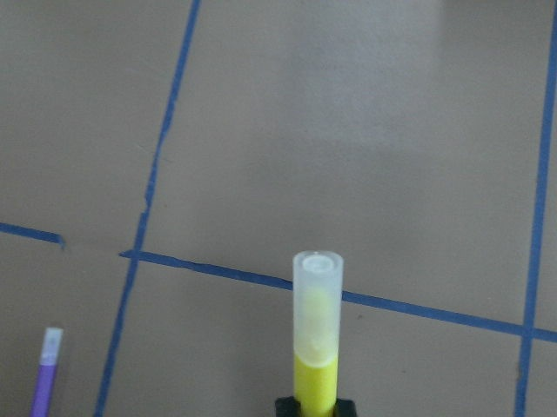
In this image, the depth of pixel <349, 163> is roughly 419mm.
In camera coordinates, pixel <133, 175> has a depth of 436mm.
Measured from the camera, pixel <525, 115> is 411mm away.
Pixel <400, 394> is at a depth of 382mm.
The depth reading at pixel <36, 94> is 460mm.
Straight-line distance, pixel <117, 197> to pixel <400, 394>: 350mm.
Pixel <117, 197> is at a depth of 434mm.
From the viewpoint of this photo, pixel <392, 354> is 388mm away.
